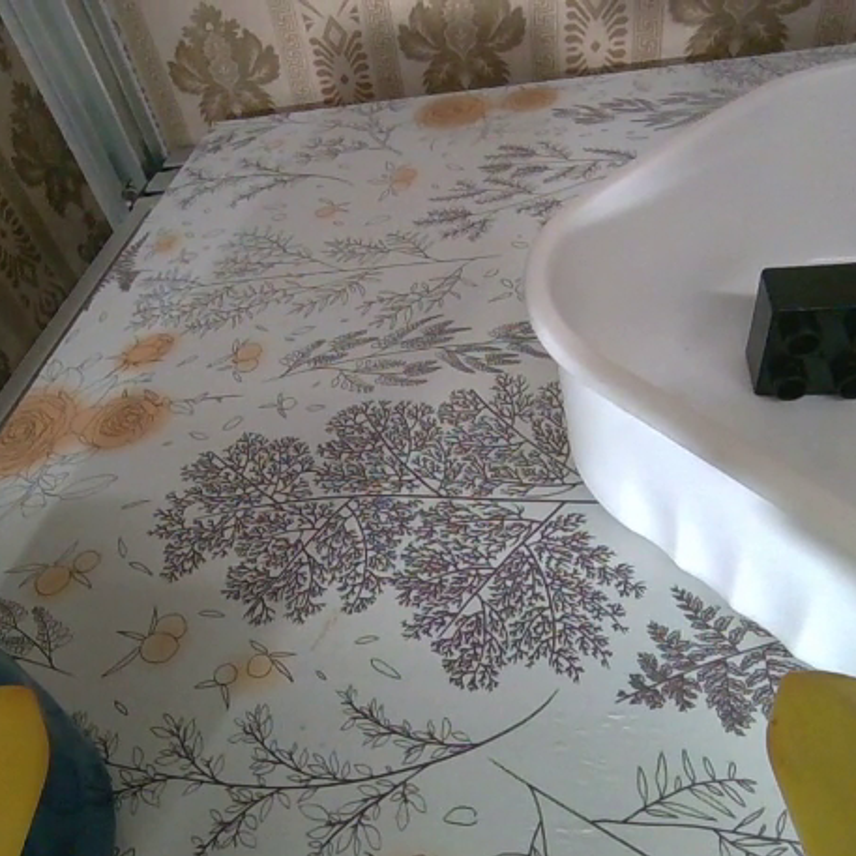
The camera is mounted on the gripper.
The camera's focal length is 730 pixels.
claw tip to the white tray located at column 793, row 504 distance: 7.3 centimeters.
